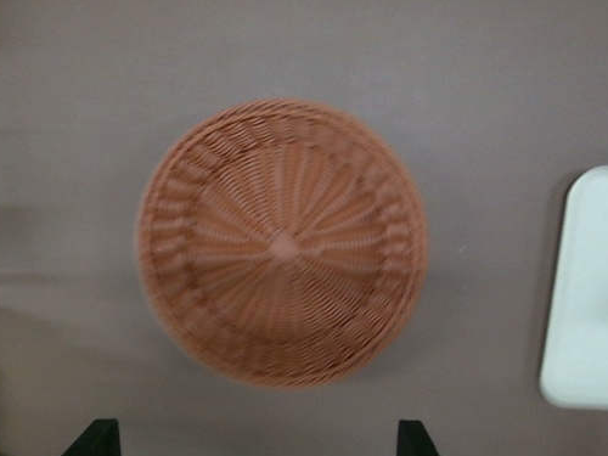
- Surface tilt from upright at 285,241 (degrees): 87
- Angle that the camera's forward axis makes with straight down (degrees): 6
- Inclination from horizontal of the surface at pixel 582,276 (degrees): 1
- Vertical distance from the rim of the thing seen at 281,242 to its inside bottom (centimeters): 4.8
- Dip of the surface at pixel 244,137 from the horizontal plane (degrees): 56
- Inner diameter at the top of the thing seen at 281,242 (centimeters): 27.5
